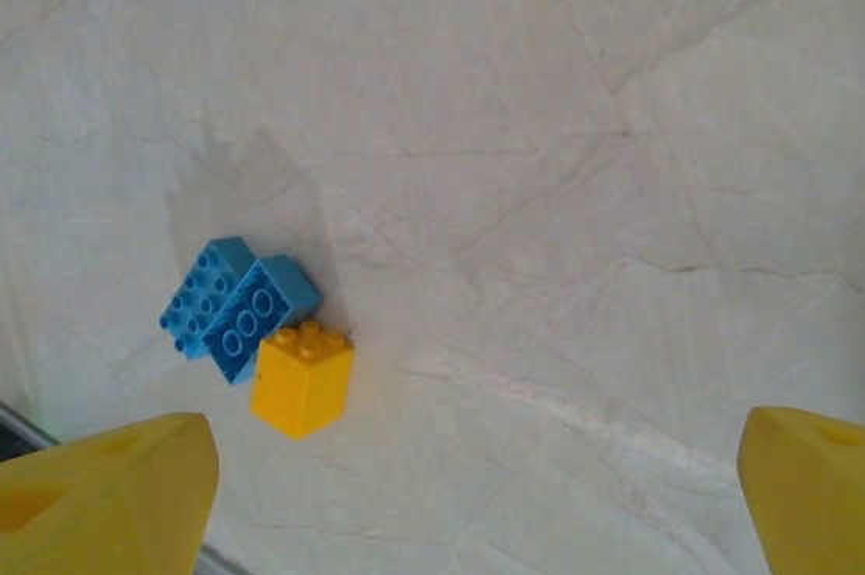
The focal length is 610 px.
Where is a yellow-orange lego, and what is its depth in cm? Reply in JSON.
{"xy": [305, 364], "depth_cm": 26.9}
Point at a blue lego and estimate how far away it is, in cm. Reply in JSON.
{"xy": [226, 260], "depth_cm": 30.7}
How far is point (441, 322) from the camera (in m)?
0.271
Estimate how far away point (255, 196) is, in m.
0.320
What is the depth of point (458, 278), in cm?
26.5
